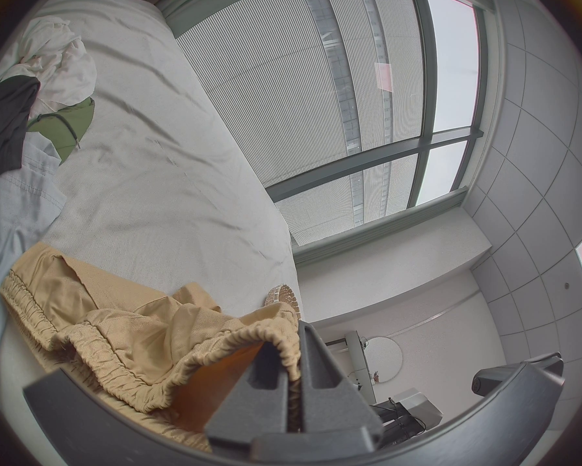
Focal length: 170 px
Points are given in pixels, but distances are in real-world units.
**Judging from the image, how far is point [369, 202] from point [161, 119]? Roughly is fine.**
1.9 meters

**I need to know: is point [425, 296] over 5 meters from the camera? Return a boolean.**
false

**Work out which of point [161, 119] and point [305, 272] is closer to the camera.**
point [161, 119]

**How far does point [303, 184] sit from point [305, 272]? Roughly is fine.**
1.3 meters

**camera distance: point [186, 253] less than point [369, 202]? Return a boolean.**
true

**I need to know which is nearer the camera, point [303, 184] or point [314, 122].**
point [314, 122]

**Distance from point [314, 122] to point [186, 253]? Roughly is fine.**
1.3 meters

